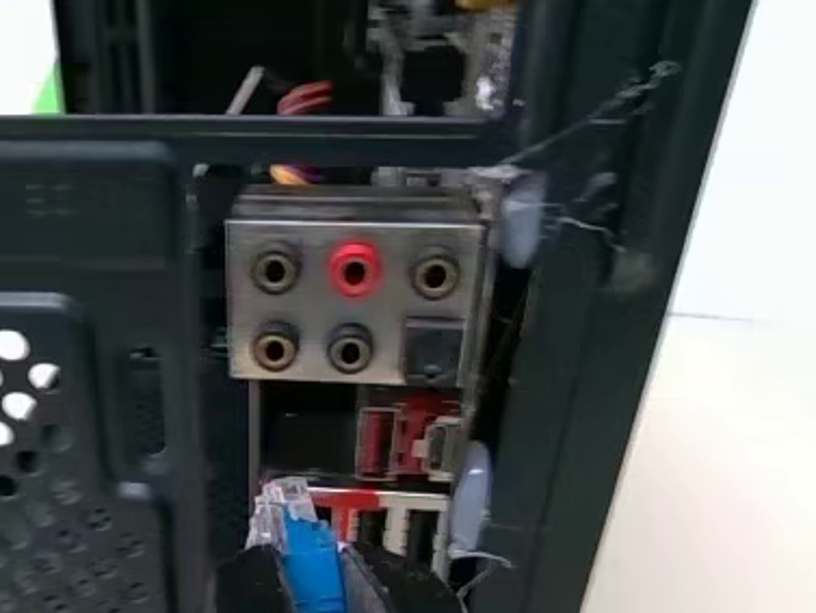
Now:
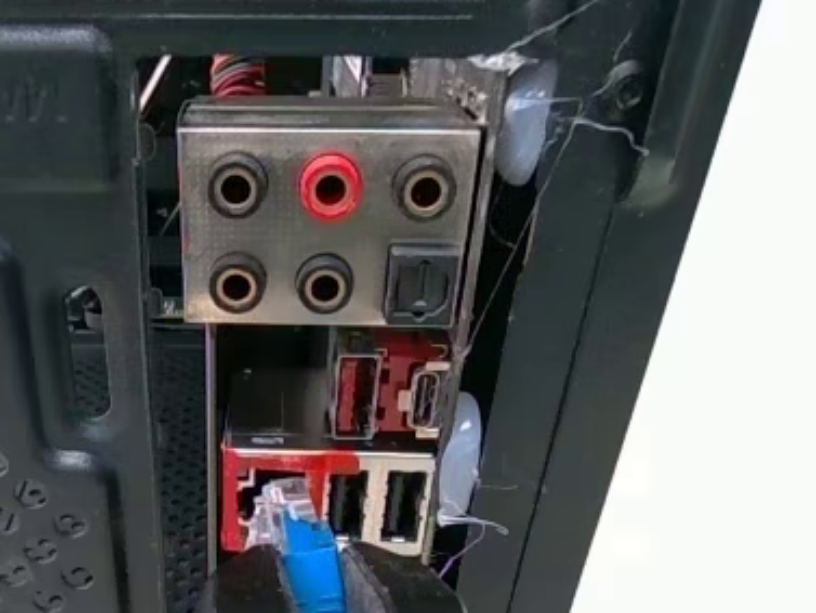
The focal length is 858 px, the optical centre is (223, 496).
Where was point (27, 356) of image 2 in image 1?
[97, 402]
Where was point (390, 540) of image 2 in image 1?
hidden
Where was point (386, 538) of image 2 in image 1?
hidden
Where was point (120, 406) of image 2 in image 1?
[174, 446]
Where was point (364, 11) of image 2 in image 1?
[382, 131]
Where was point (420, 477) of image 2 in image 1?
[435, 515]
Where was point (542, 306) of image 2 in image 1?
[539, 371]
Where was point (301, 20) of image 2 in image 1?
[328, 138]
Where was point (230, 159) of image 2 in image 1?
[270, 246]
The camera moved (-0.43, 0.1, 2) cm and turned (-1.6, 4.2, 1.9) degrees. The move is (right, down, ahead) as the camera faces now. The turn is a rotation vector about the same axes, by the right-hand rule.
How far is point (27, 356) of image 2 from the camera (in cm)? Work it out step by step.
Match in image 1: (97, 402)
Lens distortion: small
Without the rotation = (97, 402) rotated by (1.6, -4.2, -1.9) degrees = (28, 382)
Shift in y = 382 − 356 = 26 px
Pixels from centre = 382 − 496 = -114 px
Depth = (focal length × move down − pixels from centre × move ahead) / shift = (858 × 0.1 − (-114) × 2) / 26 = (85.8 − (-228)) / 26 = 313.8 / 26 = 12.1 cm
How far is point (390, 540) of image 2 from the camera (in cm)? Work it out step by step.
Match in image 1: hidden, so can't triangulate
Estimated depth ≈ 13.3 cm
